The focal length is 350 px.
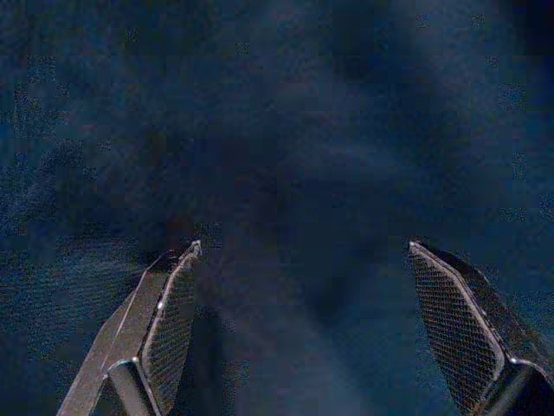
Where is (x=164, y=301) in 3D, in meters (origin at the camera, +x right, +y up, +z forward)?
(-0.024, -0.020, 0.073)

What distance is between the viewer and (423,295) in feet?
0.34

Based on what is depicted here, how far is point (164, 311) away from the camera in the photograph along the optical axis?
2.93 inches

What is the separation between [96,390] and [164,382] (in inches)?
0.55

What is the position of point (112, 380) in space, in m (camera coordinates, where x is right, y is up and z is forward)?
(-0.032, -0.035, 0.069)

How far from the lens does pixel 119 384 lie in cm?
7.0

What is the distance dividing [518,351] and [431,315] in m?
0.03

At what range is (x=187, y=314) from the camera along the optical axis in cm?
8.9

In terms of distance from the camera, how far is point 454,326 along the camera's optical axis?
83 millimetres

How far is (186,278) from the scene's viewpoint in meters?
0.09

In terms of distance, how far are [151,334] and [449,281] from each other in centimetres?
7.1

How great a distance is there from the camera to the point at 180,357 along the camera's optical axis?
8.4 centimetres

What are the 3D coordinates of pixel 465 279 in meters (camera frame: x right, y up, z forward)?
(0.044, -0.018, 0.082)

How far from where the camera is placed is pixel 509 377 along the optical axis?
6.6 cm

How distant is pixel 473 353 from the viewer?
75 mm

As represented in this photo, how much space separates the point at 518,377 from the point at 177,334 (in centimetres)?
7.2
